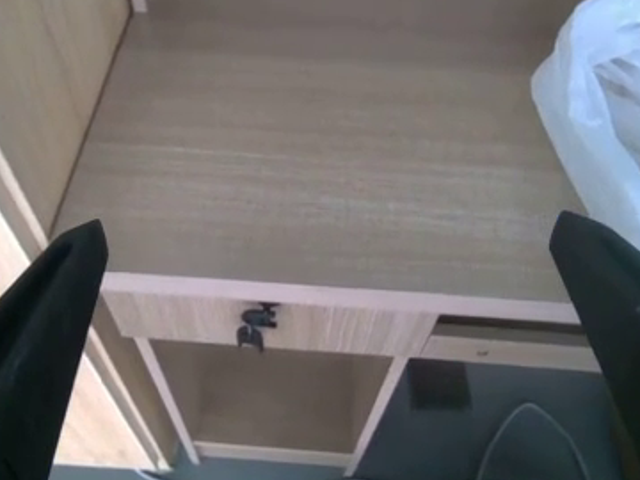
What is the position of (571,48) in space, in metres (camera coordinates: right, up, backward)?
(0.183, 0.140, -0.458)

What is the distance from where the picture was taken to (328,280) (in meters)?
0.419

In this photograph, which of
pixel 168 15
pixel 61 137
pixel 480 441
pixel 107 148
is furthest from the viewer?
pixel 480 441

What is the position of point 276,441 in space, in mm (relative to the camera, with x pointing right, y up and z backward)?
(-71, -313, -900)

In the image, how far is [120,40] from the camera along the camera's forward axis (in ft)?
1.823

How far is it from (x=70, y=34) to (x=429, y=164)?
11.79 inches

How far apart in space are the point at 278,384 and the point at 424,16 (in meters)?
0.598

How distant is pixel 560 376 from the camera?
3.694 feet

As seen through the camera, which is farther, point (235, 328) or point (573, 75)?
point (235, 328)

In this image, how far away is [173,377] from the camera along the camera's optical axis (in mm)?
698

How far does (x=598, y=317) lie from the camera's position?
0.119 metres

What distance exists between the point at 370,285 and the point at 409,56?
0.265 m

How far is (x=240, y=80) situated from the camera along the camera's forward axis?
0.536 metres

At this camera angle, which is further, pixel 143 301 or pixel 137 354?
pixel 137 354

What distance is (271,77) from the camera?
54.3 cm

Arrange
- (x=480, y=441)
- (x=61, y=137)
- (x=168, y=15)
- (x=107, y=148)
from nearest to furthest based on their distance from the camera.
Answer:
1. (x=61, y=137)
2. (x=107, y=148)
3. (x=168, y=15)
4. (x=480, y=441)

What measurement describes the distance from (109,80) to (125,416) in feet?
1.292

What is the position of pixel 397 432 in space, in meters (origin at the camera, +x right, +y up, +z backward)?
(0.130, -0.336, -1.031)

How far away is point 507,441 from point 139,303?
794mm

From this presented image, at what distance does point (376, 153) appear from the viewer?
1.630ft

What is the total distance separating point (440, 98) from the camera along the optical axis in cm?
54.4

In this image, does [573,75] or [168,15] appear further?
[168,15]

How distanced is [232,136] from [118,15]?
0.581 feet
